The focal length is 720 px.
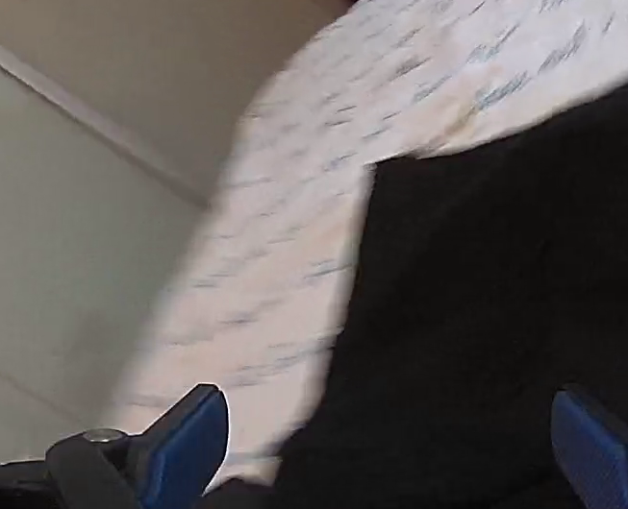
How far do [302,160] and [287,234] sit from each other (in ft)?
0.344

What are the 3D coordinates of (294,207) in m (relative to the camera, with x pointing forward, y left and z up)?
(0.602, 0.016, 0.039)

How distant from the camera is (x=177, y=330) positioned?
0.684 m

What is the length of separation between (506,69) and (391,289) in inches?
6.42

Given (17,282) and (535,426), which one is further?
(17,282)

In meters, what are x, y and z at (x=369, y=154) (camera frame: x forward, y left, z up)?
(0.518, -0.040, 0.073)

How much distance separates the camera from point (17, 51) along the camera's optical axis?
1185 mm

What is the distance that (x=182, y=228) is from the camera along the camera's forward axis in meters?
1.235

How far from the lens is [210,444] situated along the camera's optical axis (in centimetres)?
12.7

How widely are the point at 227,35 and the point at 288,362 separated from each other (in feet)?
3.870

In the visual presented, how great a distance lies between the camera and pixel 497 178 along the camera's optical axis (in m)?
0.283

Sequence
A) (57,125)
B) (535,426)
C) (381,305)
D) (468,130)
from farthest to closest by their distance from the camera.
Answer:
(57,125) > (468,130) > (381,305) > (535,426)

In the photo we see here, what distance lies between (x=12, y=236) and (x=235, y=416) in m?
0.738

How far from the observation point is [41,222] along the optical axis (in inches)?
42.95

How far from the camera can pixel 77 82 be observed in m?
1.231

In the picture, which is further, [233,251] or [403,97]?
[233,251]

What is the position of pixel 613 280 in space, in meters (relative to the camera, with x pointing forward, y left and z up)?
(0.202, -0.089, -0.008)

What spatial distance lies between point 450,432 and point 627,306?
76mm

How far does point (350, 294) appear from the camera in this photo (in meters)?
0.373

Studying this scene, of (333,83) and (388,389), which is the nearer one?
(388,389)

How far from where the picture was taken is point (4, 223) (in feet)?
3.464

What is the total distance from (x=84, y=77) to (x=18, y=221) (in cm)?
32.4

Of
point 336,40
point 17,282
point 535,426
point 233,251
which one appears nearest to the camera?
point 535,426
